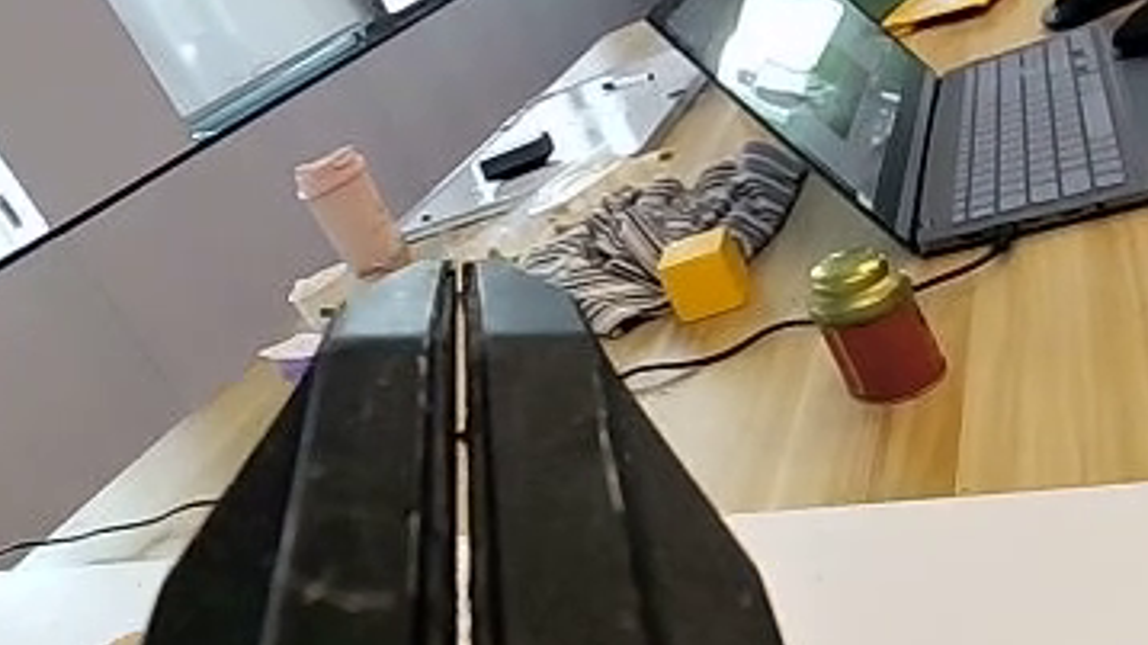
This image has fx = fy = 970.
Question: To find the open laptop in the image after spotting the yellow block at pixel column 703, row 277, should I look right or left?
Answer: right

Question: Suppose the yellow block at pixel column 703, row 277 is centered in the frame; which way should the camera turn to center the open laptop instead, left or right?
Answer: right

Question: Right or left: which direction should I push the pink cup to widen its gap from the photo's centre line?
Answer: left

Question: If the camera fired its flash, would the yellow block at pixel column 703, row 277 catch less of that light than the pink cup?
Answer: no

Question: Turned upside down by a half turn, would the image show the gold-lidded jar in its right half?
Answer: no

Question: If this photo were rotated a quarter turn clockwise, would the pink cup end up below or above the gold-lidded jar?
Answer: above

